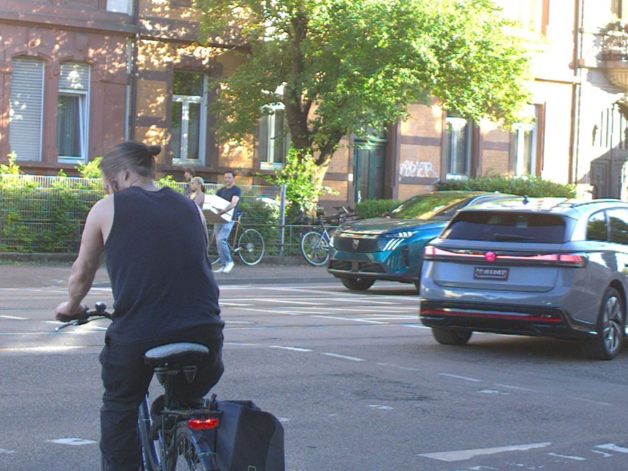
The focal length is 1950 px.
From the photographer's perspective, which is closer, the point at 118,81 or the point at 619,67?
the point at 118,81

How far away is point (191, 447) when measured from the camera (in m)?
6.69

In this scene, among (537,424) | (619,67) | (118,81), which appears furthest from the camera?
(619,67)

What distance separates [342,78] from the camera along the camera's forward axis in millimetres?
37802

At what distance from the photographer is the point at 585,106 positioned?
50440 mm

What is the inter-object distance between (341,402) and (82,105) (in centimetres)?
2597

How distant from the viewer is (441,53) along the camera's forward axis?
36.0 m

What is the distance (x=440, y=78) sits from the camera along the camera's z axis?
38.5 meters

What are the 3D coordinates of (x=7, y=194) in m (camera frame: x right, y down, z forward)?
(-5.24, -0.69, 33.22)

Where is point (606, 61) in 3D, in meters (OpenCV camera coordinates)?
(7.55, -4.45, 50.48)

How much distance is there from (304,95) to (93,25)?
14.9 ft

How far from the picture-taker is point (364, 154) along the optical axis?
1761 inches

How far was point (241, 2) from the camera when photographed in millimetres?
39160

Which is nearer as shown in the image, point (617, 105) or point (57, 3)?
point (57, 3)

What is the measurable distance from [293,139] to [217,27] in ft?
15.7

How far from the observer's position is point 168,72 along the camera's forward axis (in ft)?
133

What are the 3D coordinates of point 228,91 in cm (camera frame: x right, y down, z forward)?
(-183, -307, 4190)

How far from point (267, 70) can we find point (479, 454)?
2726 cm

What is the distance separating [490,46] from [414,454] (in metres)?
25.3

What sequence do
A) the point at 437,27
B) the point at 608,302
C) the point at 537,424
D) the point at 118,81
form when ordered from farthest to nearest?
the point at 118,81 > the point at 437,27 > the point at 608,302 > the point at 537,424

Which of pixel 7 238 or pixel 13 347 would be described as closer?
pixel 13 347

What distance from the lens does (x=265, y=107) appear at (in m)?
38.9

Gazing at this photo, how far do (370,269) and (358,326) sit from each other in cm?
815
